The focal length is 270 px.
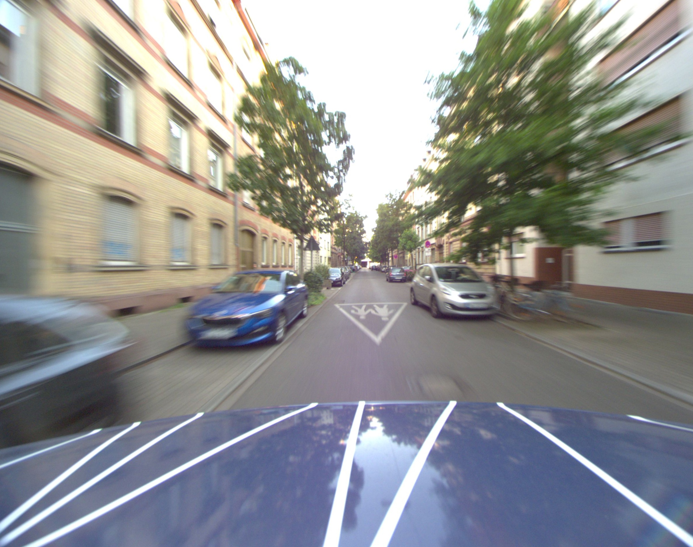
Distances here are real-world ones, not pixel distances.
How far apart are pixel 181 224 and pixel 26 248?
15.4ft

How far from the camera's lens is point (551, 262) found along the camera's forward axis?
12.4 meters

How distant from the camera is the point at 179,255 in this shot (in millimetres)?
10204

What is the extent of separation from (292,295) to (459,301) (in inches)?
169

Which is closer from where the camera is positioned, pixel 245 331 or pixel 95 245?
pixel 245 331

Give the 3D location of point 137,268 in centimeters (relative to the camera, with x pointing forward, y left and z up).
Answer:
(817, 600, 14)

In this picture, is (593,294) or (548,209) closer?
(548,209)

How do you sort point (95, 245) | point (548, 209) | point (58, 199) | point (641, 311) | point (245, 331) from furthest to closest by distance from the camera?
point (641, 311) → point (95, 245) → point (58, 199) → point (548, 209) → point (245, 331)

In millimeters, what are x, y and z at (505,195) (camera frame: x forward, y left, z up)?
(9409, -5818, 2836)

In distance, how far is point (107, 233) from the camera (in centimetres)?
745

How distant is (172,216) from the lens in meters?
9.70

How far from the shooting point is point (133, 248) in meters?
8.11

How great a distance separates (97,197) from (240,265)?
778cm

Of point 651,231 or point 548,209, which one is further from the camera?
point 651,231

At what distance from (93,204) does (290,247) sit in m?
17.8

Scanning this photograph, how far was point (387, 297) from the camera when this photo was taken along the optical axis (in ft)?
43.4

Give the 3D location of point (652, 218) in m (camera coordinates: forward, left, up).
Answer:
(7.30, -8.95, 1.62)

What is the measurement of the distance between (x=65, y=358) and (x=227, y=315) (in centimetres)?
367

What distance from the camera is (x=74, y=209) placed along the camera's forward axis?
6.46 meters

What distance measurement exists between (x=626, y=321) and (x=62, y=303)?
44.1ft

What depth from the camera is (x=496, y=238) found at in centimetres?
902

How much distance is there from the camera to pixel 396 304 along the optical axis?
1094 centimetres

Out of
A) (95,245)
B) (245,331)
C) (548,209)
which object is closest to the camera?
(245,331)
